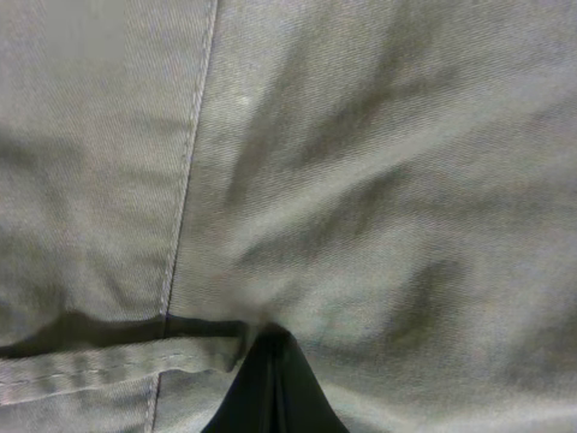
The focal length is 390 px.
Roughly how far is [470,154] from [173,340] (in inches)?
3.18

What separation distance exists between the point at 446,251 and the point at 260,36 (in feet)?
0.212

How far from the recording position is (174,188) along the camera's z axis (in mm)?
83

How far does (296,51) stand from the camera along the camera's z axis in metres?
0.081

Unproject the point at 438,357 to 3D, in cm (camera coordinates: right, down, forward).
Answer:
(3.7, 3.5, 9.7)

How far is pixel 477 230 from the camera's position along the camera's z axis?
9.5 centimetres

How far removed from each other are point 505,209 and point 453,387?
4.6 centimetres

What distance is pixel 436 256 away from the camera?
0.094 meters

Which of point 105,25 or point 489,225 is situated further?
point 489,225

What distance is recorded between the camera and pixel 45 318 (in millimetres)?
81

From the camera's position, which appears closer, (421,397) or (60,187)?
(60,187)

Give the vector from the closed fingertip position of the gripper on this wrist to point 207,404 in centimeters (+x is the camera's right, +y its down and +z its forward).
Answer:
(-1.7, 1.2, 0.0)

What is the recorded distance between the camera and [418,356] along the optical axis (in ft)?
0.319

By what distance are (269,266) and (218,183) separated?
22mm

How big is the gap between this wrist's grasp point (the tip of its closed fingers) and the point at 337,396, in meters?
0.019

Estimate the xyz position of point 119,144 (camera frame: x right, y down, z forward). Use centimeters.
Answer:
(-3.4, -1.5, 7.9)

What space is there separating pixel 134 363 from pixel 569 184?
4.32 inches

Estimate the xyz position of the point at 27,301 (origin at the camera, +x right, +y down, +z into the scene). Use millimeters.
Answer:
(-54, 18, 79)

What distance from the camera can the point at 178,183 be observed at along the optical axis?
8.3 cm

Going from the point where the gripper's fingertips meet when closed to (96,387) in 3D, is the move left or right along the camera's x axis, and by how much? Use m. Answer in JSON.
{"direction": "left", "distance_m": 0.040}

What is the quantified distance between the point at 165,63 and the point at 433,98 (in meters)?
0.056

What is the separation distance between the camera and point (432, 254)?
94mm

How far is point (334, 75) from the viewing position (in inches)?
3.27

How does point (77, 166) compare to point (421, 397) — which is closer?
point (77, 166)
